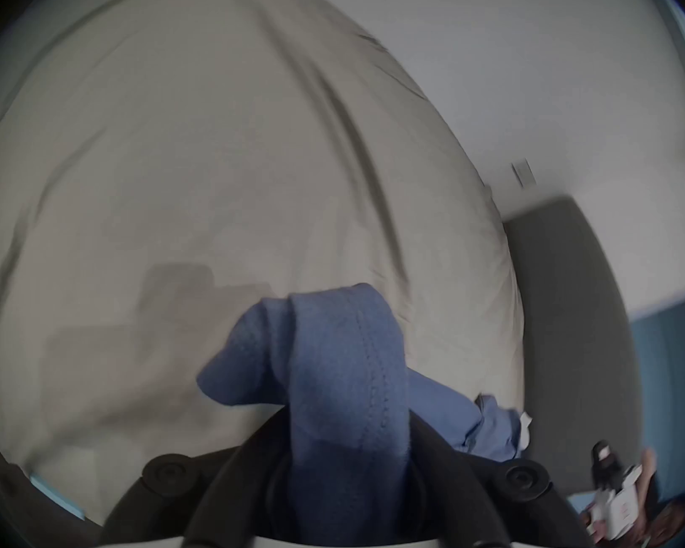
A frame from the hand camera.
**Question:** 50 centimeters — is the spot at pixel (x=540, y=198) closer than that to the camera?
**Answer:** Nope.

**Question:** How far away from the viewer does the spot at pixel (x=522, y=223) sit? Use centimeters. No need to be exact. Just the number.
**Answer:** 116

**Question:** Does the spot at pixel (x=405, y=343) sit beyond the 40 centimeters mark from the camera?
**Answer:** Nope.

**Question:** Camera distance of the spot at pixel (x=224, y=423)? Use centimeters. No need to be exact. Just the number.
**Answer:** 14

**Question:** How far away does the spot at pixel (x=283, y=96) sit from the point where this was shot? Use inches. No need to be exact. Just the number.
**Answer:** 10

